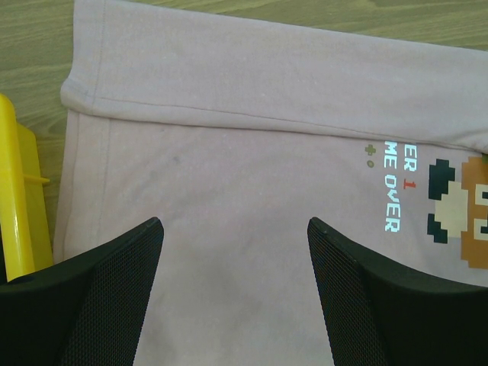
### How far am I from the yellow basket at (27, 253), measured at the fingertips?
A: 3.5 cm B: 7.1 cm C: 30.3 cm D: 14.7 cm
D

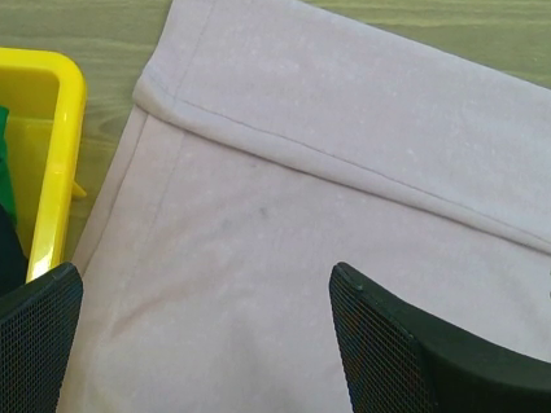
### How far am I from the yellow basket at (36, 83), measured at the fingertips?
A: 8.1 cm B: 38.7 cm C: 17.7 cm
C

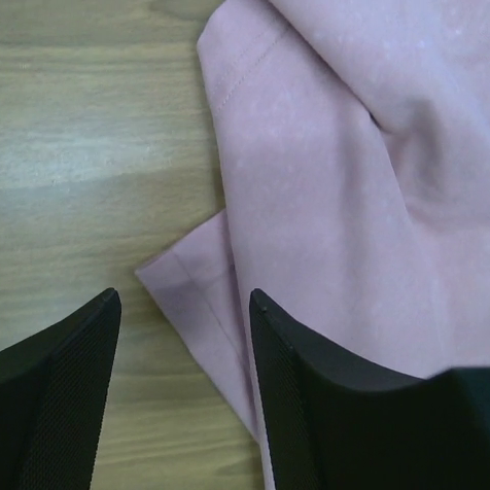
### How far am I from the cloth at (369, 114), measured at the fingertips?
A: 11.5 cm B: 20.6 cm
A

